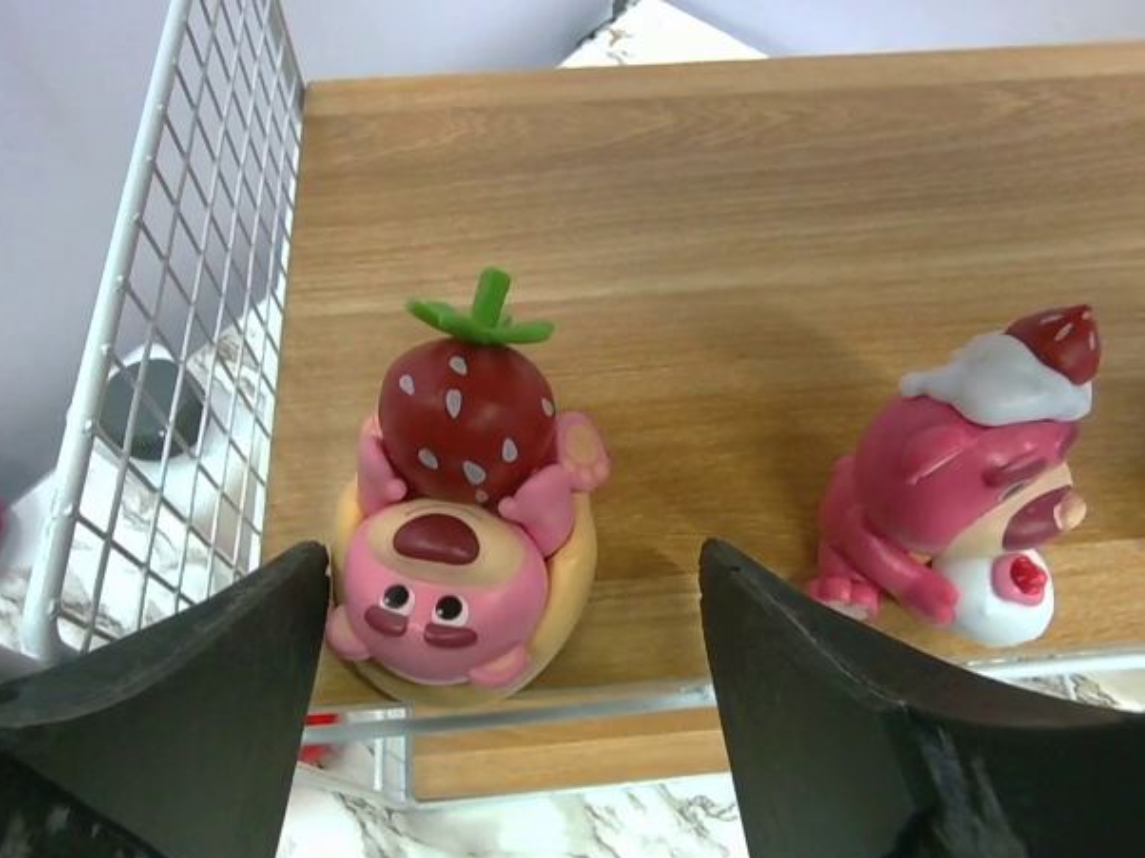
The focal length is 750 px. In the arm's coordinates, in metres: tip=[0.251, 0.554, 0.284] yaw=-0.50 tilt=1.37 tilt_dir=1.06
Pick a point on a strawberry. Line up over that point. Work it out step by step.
Strawberry: pixel (466, 419)
Spot straight below the gripper: (511, 559)
Error right in the picture ≈ -0.007 m
Error up in the picture ≈ 0.011 m
Picture right, in the arm's axes = (cos(yaw), sin(yaw)) = (cos(-0.50), sin(-0.50)) = (0.878, -0.479)
Picture up, in the arm's axes = (-sin(yaw), cos(yaw)) = (0.479, 0.878)
Move = error right × picture right + error up × picture up = -0.007 × (0.878, -0.479) + 0.011 × (0.479, 0.878) = (-0.001, 0.013) m
Target = tip + move = (0.251, 0.554) + (-0.001, 0.013) = (0.250, 0.567) m
Distance to move = √((-0.001)² + 0.013²) = 0.013 m
Lined up before moving (within 0.02 m)? 0.013 < 0.02, so yes
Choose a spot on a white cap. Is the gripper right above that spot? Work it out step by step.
White cap: pixel (980, 381)
Spot straight below the gripper: (511, 559)
Error right in the picture ≈ 0.071 m
Error up in the picture ≈ 0.009 m
Picture right, in the arm's axes = (cos(yaw), sin(yaw)) = (cos(-0.50), sin(-0.50)) = (0.878, -0.479)
Picture up, in the arm's axes = (-sin(yaw), cos(yaw)) = (0.479, 0.878)
Move = error right × picture right + error up × picture up = 0.071 × (0.878, -0.479) + 0.009 × (0.479, 0.878) = (0.067, -0.026) m
Target = tip + move = (0.251, 0.554) + (0.067, -0.026) = (0.318, 0.528) m
Distance to move = √(0.067² + (-0.026)²) = 0.072 m
Lined up (within 0.02 m)? 0.072 ≥ 0.02, so no
